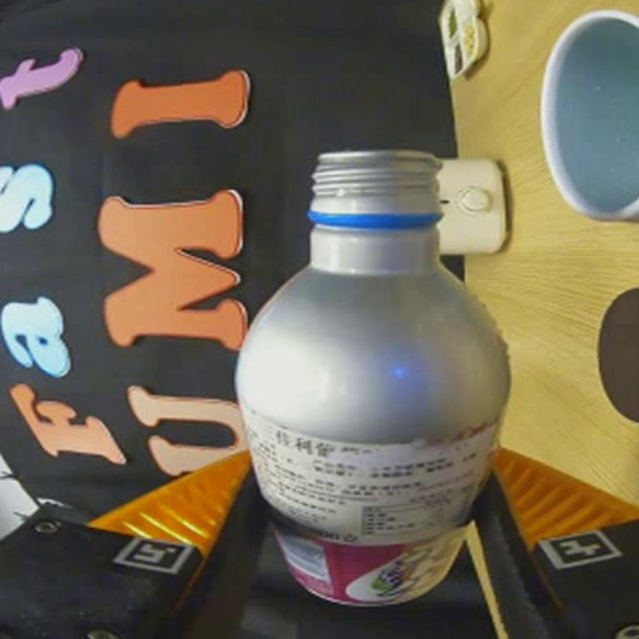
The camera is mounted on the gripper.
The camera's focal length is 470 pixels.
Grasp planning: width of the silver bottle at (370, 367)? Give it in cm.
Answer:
about 6.0 centimetres
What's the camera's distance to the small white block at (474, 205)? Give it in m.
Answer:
about 0.432 metres
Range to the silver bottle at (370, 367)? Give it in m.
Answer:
about 0.086 metres
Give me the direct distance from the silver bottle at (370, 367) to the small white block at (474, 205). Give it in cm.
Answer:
about 38.0 centimetres
